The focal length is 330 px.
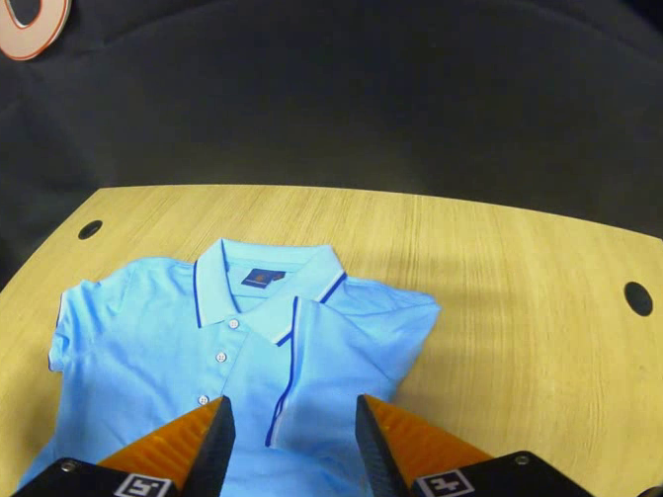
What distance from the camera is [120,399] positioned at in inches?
8.28

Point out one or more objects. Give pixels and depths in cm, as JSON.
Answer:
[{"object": "blue shirt", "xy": [167, 360], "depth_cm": 24.8}]

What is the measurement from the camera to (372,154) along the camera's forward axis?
35.6 cm

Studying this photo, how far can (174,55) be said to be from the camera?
0.831 feet

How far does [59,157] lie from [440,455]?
0.69 metres

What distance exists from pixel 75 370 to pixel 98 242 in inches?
10.06

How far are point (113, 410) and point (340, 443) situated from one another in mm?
205

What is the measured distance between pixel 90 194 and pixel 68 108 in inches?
9.75

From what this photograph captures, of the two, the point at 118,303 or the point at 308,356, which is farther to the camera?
the point at 118,303

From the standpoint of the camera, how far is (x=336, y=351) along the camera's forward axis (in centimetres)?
24.2

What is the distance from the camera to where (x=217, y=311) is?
0.29 meters

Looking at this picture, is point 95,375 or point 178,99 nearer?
point 95,375

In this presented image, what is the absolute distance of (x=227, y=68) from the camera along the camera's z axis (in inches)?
10.69

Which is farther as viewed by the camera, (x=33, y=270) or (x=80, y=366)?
(x=33, y=270)

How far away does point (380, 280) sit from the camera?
30.6 centimetres

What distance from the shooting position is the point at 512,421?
0.18m

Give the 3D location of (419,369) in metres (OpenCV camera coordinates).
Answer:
(0.073, 0.106, 0.228)

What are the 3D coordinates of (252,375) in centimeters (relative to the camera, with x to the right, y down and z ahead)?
(-6.3, 12.0, 23.7)
